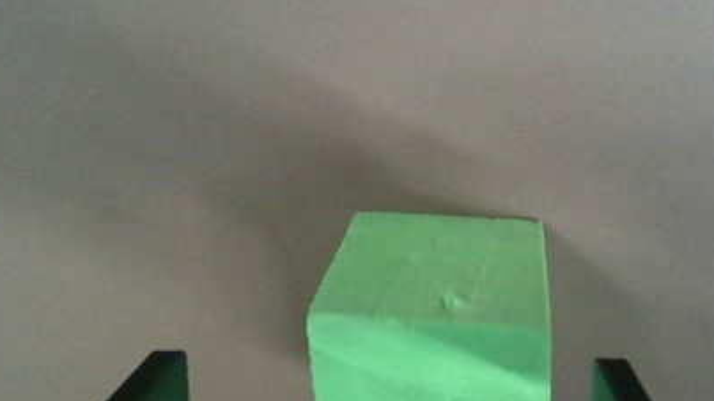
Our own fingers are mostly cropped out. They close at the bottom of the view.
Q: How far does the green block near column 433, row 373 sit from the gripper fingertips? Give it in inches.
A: 0.4 inches
